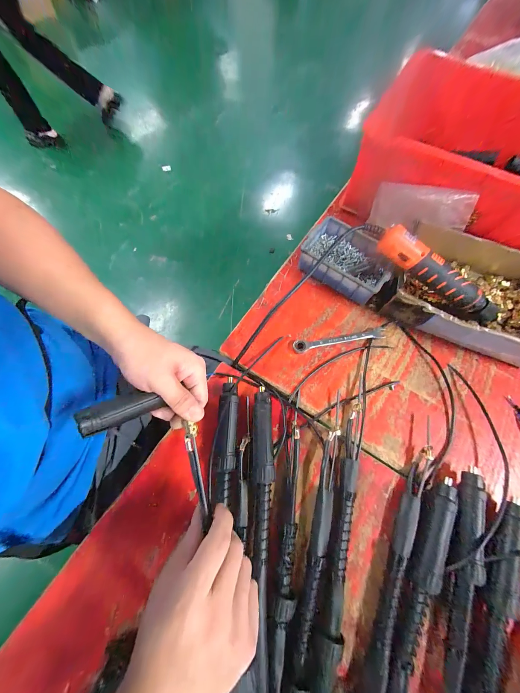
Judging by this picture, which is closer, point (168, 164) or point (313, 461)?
point (313, 461)

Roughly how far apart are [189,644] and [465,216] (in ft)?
2.033

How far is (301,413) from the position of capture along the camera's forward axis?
0.353 metres

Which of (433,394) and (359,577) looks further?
(433,394)

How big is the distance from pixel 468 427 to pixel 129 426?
50.8 centimetres

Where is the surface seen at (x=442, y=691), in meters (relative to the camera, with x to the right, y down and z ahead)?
(0.186, 0.351, 0.248)

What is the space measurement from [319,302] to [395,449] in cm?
25.2

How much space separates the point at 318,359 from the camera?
386mm

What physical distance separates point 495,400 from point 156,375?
19.32 inches

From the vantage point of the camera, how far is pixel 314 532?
11.37 inches

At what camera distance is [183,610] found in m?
0.188

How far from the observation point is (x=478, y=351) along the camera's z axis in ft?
1.308

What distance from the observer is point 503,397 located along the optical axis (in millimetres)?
379

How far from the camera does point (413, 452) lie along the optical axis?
1.116 ft

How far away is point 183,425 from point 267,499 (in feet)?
0.444

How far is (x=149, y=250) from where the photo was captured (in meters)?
1.626

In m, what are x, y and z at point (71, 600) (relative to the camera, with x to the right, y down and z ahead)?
(-0.216, 0.293, 0.281)

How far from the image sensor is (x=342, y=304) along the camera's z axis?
16.80 inches

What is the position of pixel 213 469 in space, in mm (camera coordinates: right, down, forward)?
(-58, 153, 304)

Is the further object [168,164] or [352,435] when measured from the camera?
[168,164]

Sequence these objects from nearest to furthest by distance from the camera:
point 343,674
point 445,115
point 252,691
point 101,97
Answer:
point 252,691, point 343,674, point 445,115, point 101,97

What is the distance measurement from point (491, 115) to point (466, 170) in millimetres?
365

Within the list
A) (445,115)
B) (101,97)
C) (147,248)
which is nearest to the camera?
(445,115)
